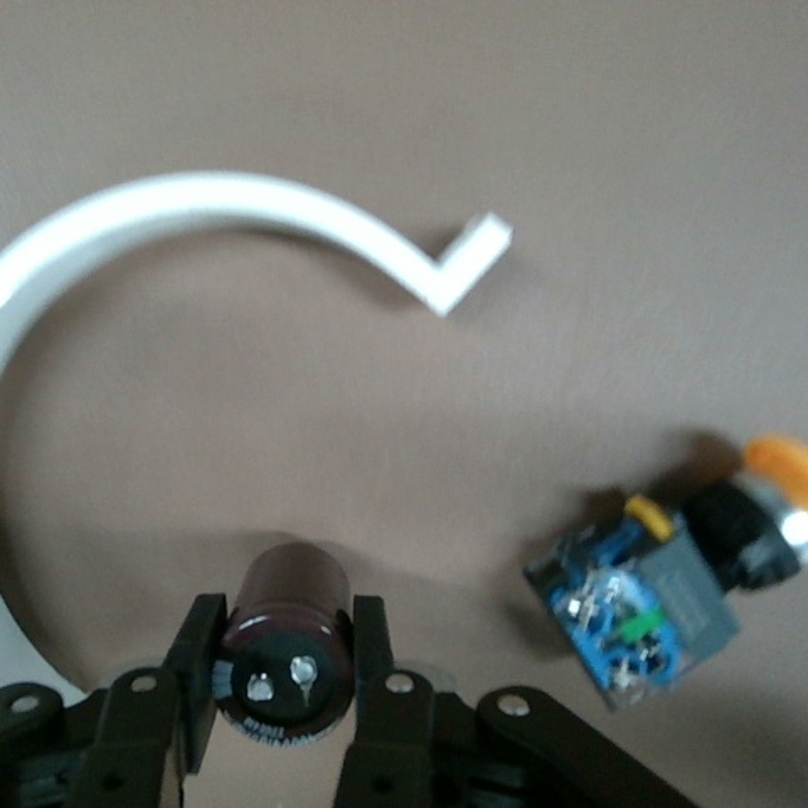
Prompt: Looking at the picture, what's the actual width of the capacitor at (283, 660)?
Response: ~2.7 centimetres

